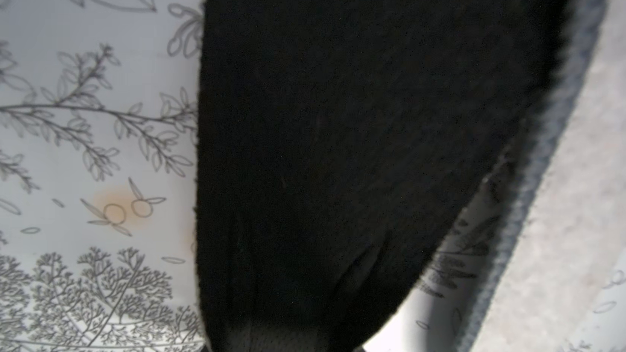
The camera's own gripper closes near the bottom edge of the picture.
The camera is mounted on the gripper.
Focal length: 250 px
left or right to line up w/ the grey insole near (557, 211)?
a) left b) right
b) right
